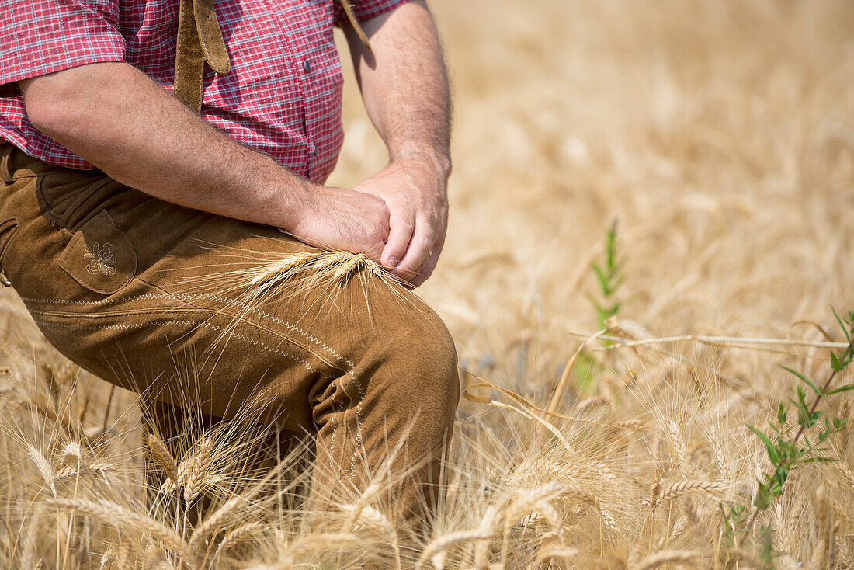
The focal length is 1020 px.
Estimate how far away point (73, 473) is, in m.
1.004
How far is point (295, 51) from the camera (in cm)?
101.5
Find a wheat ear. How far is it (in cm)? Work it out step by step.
Pixel: (688, 489)
Edges: (654, 498), (725, 484)
Size in pixels = √((725 − 654)² + (498 − 484)²) = 72 px
True size ≈ 7.0 cm
Depth = focal length × true size / size in pixels = 1020 × 7.0 / 72 = 99.2 cm
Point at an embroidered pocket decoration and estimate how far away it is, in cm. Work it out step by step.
Pixel: (100, 255)
Edges: (88, 220), (111, 293)
Size in pixels = √((111 − 88)² + (293 − 220)²) = 77 px
True size ≈ 7.0 cm
Depth = focal length × true size / size in pixels = 1020 × 7.0 / 77 = 92.7 cm
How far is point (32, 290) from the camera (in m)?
0.973
